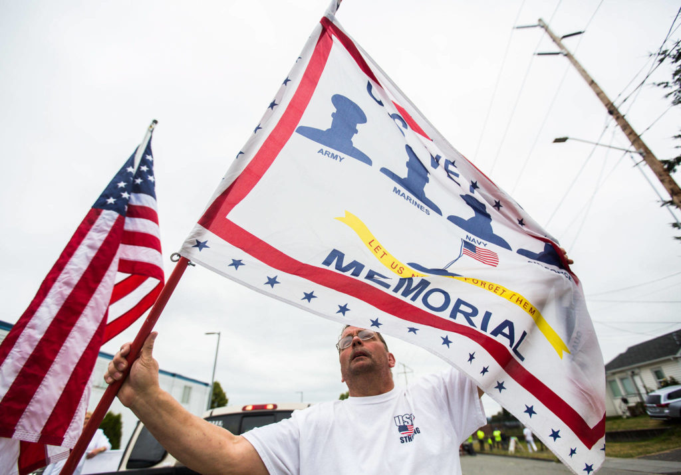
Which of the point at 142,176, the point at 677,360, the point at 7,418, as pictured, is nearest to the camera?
the point at 7,418

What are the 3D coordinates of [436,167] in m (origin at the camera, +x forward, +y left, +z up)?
(3.10, -0.86, 0.63)

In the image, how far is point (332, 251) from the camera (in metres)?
2.28

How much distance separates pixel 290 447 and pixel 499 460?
20.4 m

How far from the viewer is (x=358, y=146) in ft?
8.83

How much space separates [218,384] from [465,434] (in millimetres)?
52820

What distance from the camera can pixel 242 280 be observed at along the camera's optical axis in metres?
1.94

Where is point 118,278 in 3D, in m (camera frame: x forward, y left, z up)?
(4.23, 2.72, -0.51)

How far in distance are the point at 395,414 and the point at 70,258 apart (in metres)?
3.64

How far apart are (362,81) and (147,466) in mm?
4954

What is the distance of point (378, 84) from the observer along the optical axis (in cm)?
309

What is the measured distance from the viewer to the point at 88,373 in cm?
334

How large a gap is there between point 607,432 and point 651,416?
2.74 metres

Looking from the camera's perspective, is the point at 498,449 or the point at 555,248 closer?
the point at 555,248

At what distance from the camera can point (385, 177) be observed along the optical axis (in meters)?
2.72

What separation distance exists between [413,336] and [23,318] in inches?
141

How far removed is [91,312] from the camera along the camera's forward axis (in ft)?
11.6

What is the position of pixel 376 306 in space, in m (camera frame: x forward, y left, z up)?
(2.27, -0.23, -0.45)

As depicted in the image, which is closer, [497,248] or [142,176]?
[497,248]

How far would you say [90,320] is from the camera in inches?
138

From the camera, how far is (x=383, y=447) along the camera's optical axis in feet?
6.68

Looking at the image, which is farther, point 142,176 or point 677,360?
point 677,360

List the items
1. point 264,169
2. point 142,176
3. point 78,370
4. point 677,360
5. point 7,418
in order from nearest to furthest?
point 264,169 < point 7,418 < point 78,370 < point 142,176 < point 677,360
